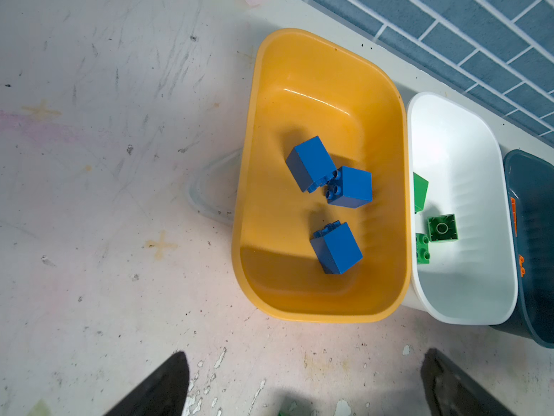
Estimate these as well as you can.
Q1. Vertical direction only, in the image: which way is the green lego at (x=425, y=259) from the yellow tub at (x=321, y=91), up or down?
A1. down

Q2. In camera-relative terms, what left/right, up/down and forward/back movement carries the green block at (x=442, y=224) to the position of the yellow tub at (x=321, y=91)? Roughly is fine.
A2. left by 16cm, up by 15cm and back by 3cm

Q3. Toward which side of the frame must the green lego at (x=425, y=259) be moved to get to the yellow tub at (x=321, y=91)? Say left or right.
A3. left

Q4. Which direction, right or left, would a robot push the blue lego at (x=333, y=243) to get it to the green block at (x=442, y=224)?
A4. right

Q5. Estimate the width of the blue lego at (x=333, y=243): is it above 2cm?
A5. yes

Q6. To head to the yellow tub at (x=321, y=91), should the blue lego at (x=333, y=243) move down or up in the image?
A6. up

